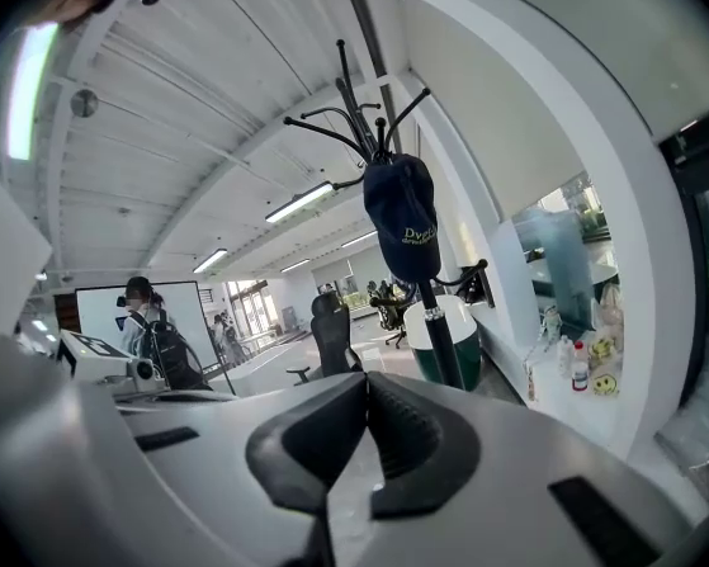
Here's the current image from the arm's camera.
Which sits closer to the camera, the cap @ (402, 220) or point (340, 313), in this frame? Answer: cap @ (402, 220)
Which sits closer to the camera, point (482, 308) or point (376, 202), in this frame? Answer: point (376, 202)
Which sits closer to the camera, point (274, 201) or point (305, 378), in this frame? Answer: point (305, 378)
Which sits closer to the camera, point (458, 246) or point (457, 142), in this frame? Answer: point (457, 142)
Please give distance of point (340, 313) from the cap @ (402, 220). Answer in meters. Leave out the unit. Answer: 1.43
